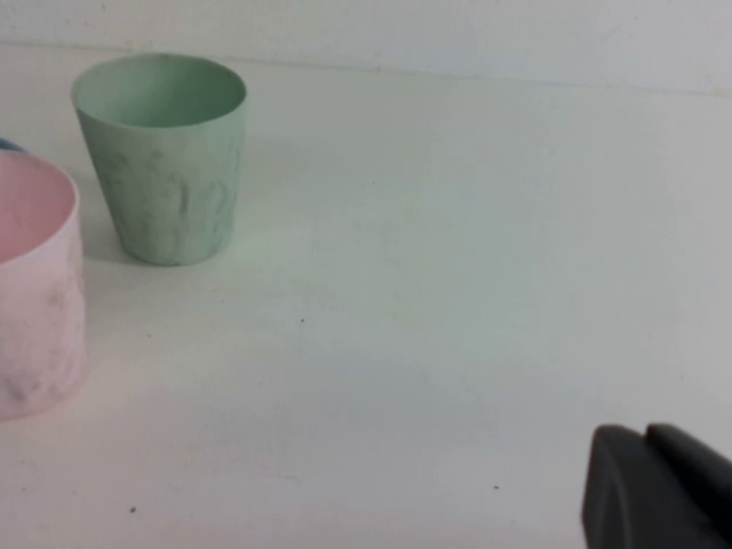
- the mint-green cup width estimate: 6.7 centimetres.
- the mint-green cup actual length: 10.5 centimetres.
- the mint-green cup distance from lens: 36.5 centimetres.
